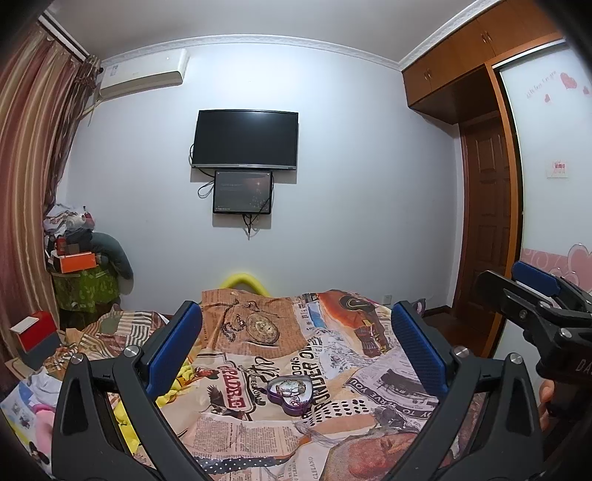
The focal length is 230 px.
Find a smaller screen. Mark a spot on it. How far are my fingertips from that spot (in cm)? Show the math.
Where the fingertips would meet: pixel (296, 298), depth ≈ 13.1 cm
Smaller screen: pixel (242, 192), depth ≈ 146.0 cm
Forward = object depth − fingertip depth = 146.0 − 13.1 = 132.9 cm
Right of the fingertips ≈ -35.5 cm
Down from the fingertips ≈ -33.7 cm
Distance = √(forward² + right² + down²) = √(132.9² + (-35.5)² + (-33.7)²) = 141.6 cm
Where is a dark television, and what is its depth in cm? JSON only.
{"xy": [246, 139], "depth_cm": 142.3}
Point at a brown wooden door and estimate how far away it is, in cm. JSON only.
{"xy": [485, 222], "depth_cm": 155.1}
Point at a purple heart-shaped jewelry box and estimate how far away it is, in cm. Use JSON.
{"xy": [292, 394], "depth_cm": 39.2}
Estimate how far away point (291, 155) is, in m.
1.494
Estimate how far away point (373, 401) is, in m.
0.343
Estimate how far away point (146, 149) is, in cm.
134.9
